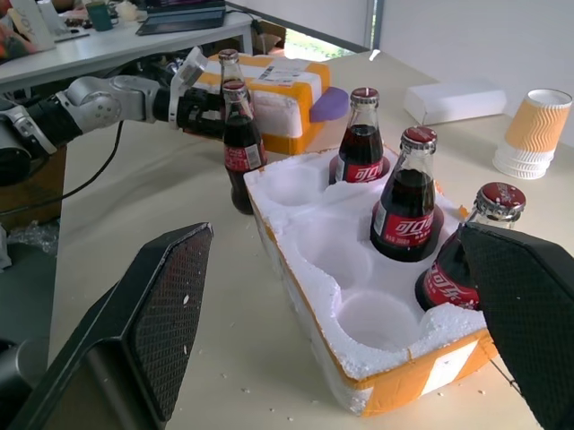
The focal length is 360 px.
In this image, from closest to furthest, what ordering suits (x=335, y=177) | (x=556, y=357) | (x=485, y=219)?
(x=556, y=357) < (x=485, y=219) < (x=335, y=177)

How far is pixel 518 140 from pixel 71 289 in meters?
0.621

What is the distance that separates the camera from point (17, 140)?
41.5 cm

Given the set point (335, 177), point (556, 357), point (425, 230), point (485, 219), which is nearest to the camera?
point (556, 357)

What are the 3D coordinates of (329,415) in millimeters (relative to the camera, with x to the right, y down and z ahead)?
(39, 166, 290)

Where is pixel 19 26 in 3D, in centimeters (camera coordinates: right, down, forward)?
(-96.6, -69.1, 128.1)

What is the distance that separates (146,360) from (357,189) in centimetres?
32.7

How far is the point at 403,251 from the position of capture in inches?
12.71

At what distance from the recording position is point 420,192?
29.4 cm

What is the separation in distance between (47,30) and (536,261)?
1747mm

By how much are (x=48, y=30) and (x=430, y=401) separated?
173.0cm

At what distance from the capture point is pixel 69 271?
436 millimetres

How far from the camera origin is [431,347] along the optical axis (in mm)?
233

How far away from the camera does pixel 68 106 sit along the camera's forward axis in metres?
0.440

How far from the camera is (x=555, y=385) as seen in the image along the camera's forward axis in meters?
0.066

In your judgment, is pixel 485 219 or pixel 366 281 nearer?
pixel 485 219

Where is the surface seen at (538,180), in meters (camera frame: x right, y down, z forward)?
(0.365, -0.049, 0.500)

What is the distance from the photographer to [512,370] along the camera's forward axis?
0.256ft

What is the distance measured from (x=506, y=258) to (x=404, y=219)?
230mm

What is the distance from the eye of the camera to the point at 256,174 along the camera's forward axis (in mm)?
393

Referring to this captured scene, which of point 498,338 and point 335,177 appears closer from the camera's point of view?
point 498,338

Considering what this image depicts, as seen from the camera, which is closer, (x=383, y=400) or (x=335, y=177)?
(x=383, y=400)

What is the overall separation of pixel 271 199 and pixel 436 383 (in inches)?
9.10
